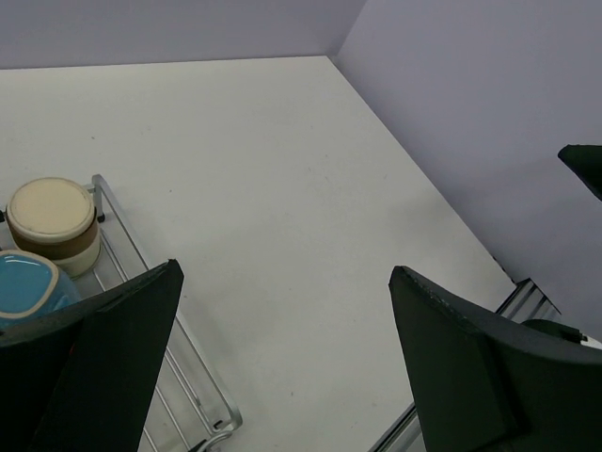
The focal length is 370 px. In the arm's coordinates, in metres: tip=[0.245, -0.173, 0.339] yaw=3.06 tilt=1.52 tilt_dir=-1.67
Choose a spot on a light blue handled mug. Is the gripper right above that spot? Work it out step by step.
Light blue handled mug: pixel (36, 289)
Where the gripper would land: (170, 409)
Error right in the picture: about -0.125 m
Error up in the picture: about 0.045 m
Picture right, in the arm's axes = (cos(yaw), sin(yaw)) = (cos(3.06), sin(3.06)) = (-0.997, 0.082)
Picture up, in the arm's axes = (-sin(yaw), cos(yaw)) = (-0.082, -0.997)
Move = error right * picture right + error up * picture up = -0.125 * (-0.997, 0.082) + 0.045 * (-0.082, -0.997) = (0.121, -0.055) m
Goal = tip + move = (0.245, -0.173) + (0.121, -0.055) = (0.366, -0.228) m
Length of the move = sqrt(0.121^2 + (-0.055)^2) = 0.133 m
Lined up (within 0.02 m)? 0.133 >= 0.02, so no
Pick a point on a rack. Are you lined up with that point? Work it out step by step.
Rack: pixel (193, 414)
Where the gripper would land: (170, 409)
Error right in the picture: about 0.025 m
Error up in the picture: about -0.002 m
Picture right, in the arm's axes = (cos(yaw), sin(yaw)) = (cos(3.06), sin(3.06)) = (-0.997, 0.082)
Picture up, in the arm's axes = (-sin(yaw), cos(yaw)) = (-0.082, -0.997)
Move = error right * picture right + error up * picture up = 0.025 * (-0.997, 0.082) + (-0.002) * (-0.082, -0.997) = (-0.025, 0.004) m
Goal = tip + move = (0.245, -0.173) + (-0.025, 0.004) = (0.220, -0.169) m
Length of the move = sqrt((-0.025)^2 + 0.004^2) = 0.025 m
Lined up (within 0.02 m)? 0.025 >= 0.02, so no
